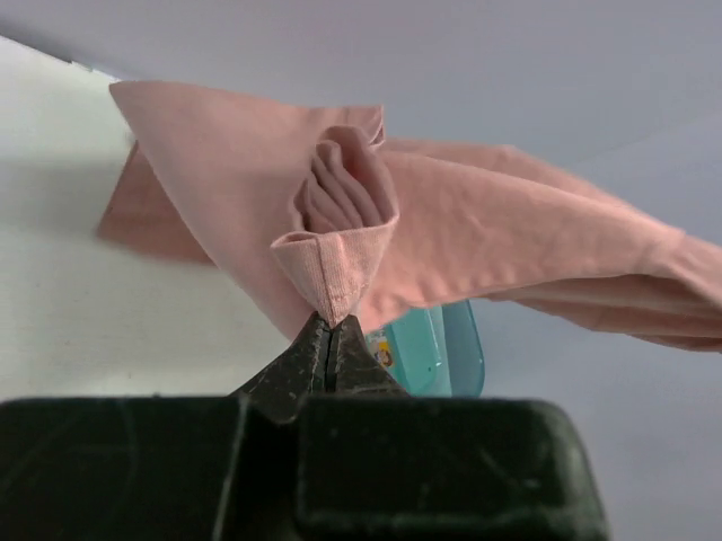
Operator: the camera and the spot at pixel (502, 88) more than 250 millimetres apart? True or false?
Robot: true
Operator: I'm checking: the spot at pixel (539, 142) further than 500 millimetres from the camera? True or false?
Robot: true
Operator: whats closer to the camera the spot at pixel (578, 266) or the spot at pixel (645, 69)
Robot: spot at pixel (578, 266)
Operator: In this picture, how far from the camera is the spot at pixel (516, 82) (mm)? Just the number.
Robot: 599
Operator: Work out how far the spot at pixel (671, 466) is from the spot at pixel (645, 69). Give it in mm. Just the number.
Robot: 573
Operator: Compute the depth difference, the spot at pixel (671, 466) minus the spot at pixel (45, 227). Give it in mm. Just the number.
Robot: 208
